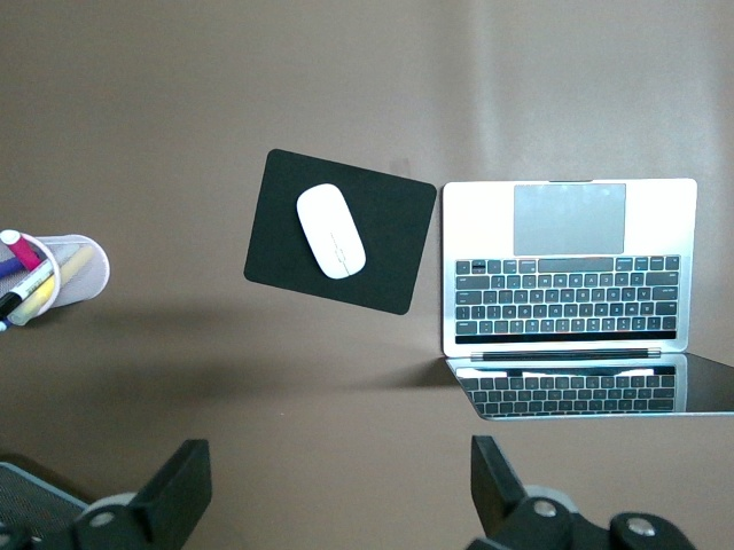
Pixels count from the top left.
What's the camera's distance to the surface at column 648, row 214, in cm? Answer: 52.7
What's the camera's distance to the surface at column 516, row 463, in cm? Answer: 56.4
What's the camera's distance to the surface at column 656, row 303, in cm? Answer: 53.8
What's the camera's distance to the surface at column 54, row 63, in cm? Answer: 51.5
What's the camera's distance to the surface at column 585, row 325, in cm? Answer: 54.1
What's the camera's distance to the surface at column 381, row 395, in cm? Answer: 55.5
